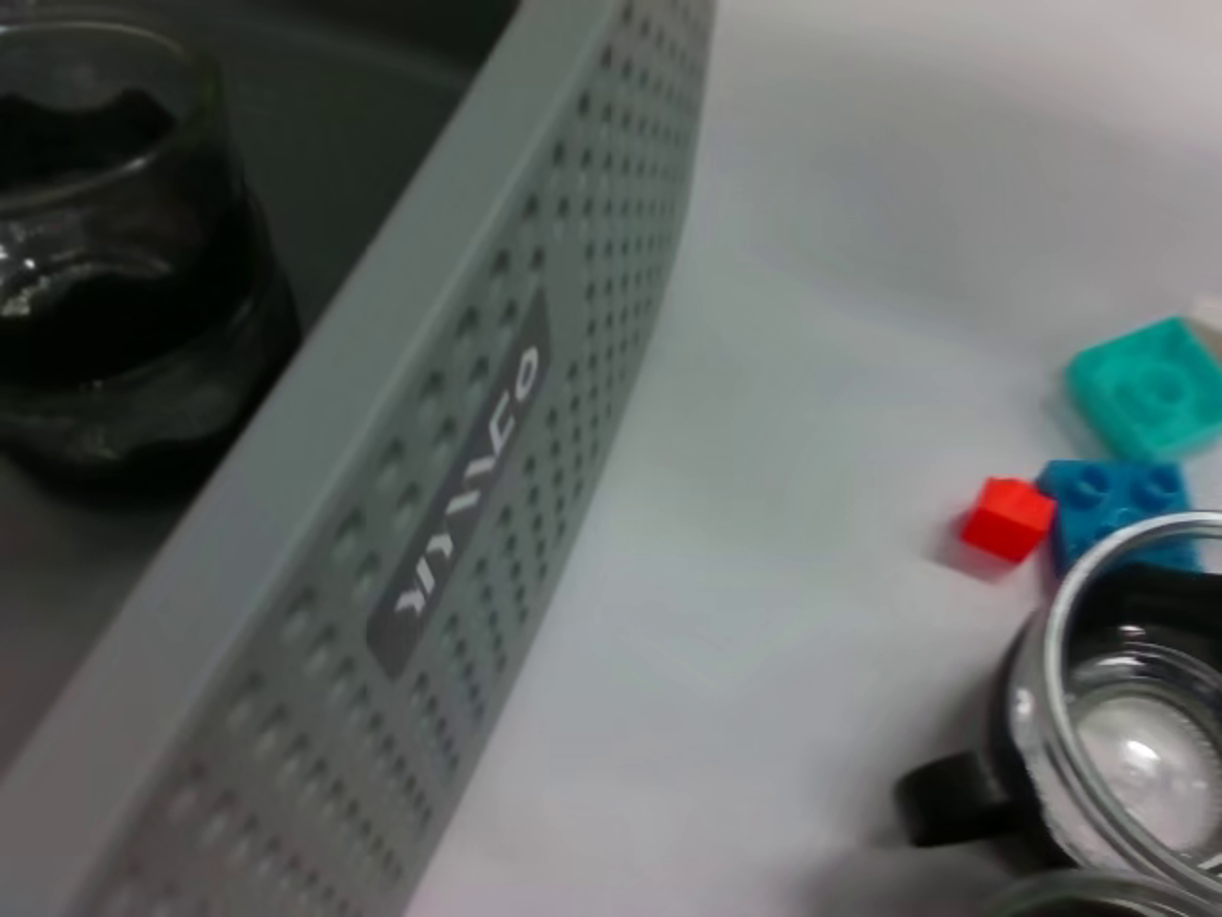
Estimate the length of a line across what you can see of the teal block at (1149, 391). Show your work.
Actual size ≈ 3.3 cm
Edges: (1128, 335), (1174, 455)
Size in pixels = sqrt((1174 - 1128)^2 + (455 - 335)^2) = 129 px
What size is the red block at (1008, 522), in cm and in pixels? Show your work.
Actual size ≈ 1.8 cm
Edges: (993, 553), (1028, 483)
Size in pixels = sqrt((1028 - 993)^2 + (553 - 483)^2) = 78 px
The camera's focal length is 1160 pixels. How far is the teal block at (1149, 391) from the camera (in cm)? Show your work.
Depth = focal length * actual size / size in pixels = 1160 * 3.3 / 129 = 29.7 cm
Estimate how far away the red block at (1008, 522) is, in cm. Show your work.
Depth = focal length * actual size / size in pixels = 1160 * 1.8 / 78 = 26.8 cm
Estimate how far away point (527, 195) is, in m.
0.15
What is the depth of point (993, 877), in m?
0.24
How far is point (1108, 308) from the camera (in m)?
0.31
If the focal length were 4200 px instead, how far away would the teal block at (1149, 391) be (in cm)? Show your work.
Depth = focal length * actual size / size in pixels = 4200 * 3.3 / 129 = 107.4 cm
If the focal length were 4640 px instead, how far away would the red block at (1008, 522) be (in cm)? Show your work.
Depth = focal length * actual size / size in pixels = 4640 * 1.8 / 78 = 107.1 cm
